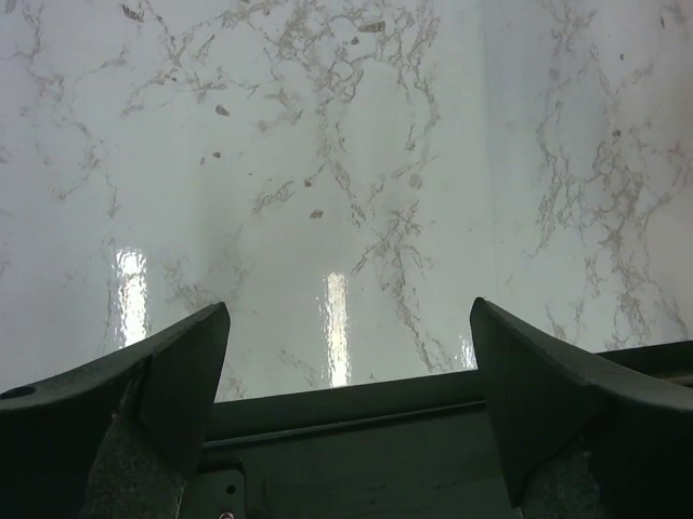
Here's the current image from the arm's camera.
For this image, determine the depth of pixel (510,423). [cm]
approximately 11.4 cm
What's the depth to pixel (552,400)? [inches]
approximately 3.5 in
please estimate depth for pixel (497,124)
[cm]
approximately 39.4 cm
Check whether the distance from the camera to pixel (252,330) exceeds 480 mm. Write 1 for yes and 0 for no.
0
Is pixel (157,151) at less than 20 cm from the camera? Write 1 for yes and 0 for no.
0
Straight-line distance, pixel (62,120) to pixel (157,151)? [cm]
approximately 6.2 cm
